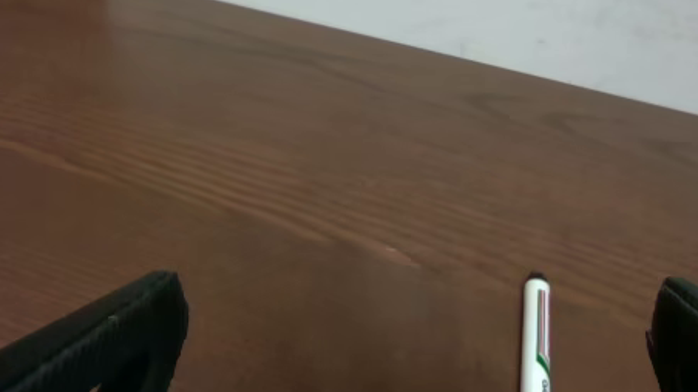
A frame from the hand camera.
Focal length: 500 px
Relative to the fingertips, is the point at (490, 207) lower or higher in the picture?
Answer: higher
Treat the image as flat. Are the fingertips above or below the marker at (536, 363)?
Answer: above
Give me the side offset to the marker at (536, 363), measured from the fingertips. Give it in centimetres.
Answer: right: 6.5 centimetres
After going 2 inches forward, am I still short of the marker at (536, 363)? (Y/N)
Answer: Y
